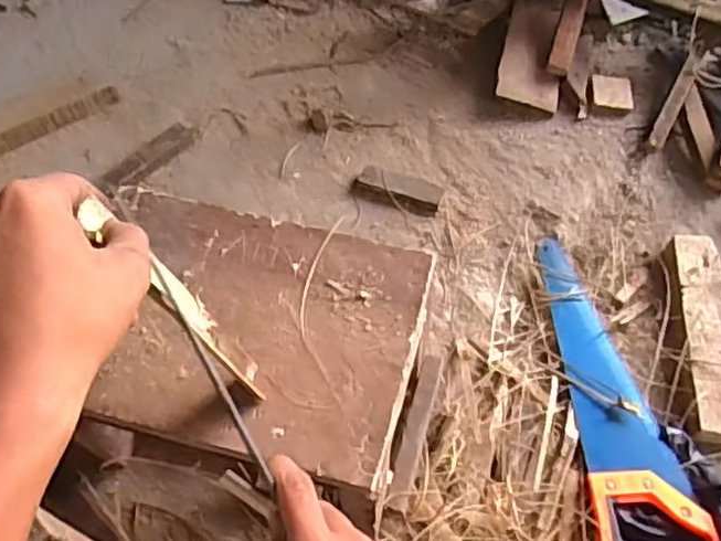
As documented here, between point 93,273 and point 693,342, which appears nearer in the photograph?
point 93,273

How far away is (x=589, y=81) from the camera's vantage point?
1005mm

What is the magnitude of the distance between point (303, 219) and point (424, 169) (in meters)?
0.184

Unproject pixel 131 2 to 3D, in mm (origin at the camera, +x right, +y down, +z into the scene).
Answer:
(-390, -457, 1184)

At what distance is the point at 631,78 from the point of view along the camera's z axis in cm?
103.0

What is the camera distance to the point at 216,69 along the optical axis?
1.088 meters

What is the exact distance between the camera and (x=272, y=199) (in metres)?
0.950

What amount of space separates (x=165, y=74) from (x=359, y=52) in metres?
0.308

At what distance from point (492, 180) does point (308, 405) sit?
1.637 ft

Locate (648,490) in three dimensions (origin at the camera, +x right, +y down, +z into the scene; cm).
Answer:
(30.1, 23.0, 72.6)

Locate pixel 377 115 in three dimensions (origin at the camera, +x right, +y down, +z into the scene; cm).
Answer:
(2.4, -22.9, 102.5)

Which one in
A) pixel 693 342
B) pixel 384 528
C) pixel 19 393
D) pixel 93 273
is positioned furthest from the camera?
pixel 693 342

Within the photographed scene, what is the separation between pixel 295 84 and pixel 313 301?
0.542m

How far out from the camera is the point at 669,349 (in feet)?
2.679

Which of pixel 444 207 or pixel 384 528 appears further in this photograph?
pixel 444 207

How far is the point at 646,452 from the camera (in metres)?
0.749

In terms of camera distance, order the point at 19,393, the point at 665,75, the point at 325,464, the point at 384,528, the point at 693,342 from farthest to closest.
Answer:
1. the point at 665,75
2. the point at 693,342
3. the point at 384,528
4. the point at 325,464
5. the point at 19,393

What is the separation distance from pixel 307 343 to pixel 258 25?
0.717 meters

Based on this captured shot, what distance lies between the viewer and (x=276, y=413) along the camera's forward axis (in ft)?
1.847

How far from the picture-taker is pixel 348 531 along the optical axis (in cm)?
37.6

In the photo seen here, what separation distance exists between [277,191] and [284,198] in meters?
0.016

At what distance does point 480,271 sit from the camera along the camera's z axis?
884 millimetres

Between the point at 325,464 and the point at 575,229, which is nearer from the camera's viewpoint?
the point at 325,464
